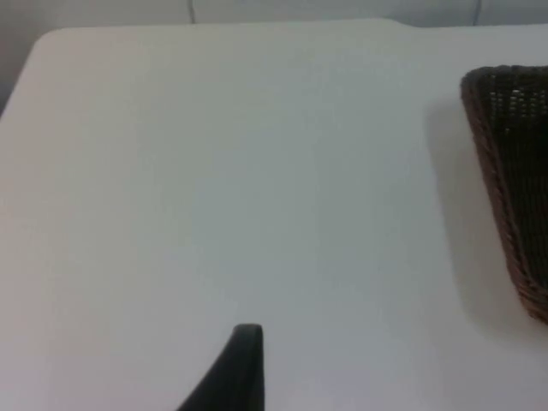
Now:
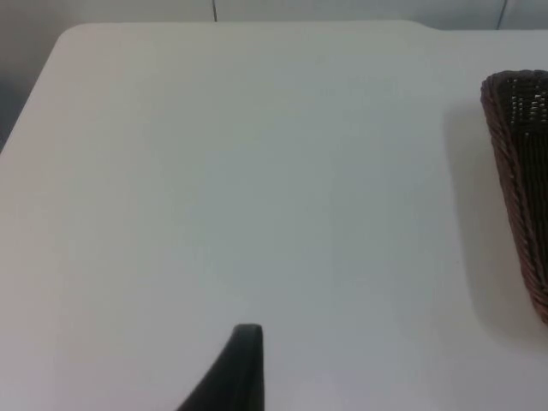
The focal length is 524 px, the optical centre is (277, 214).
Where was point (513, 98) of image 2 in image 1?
[492, 94]
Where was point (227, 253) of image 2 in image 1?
[213, 257]
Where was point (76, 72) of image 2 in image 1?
[53, 78]
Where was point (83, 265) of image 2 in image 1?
[66, 274]
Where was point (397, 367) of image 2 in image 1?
[387, 366]
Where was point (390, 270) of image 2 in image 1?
[376, 269]
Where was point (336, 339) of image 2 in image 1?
[325, 340]
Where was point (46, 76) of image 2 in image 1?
[22, 83]
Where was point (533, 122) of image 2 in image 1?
[513, 118]
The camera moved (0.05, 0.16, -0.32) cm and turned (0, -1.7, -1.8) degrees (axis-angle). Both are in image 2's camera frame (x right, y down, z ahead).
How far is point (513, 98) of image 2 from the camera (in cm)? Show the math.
Match in image 1: (492, 94)
Lens distortion: small
With the camera's turn undone = (492, 94) rotated by (0, 1.7, 1.8) degrees = (514, 100)
Disparity in y = 100 - 98 = 2 px, too small to triangulate
Depth by eye ≈ 55.1 cm
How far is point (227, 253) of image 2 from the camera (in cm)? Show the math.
Match in image 1: (213, 257)
Lens distortion: small
With the camera's turn undone = (213, 257) rotated by (0, 1.7, 1.8) degrees = (227, 255)
Disparity in y = 255 - 253 = 2 px, too small to triangulate
Depth by eye ≈ 48.2 cm
